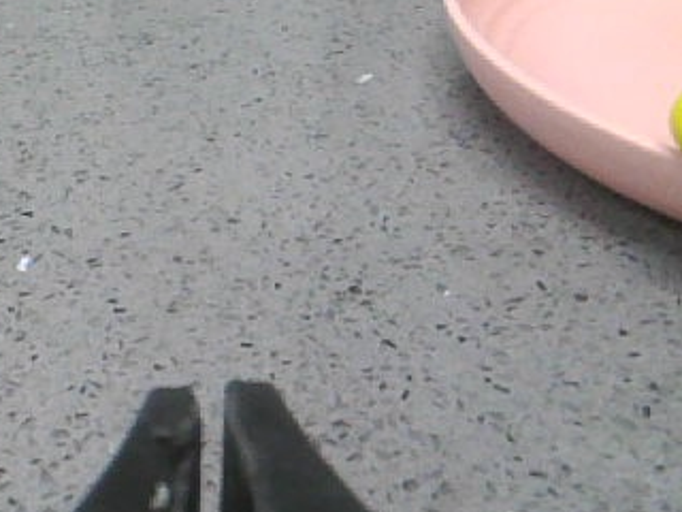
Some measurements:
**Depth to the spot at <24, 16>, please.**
About 31.2 cm

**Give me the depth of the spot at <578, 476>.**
About 18.4 cm

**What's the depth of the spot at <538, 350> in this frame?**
About 20.8 cm

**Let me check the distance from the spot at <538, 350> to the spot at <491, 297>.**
About 1.7 cm

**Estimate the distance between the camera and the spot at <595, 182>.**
About 25.9 cm

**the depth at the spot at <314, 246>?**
About 22.9 cm

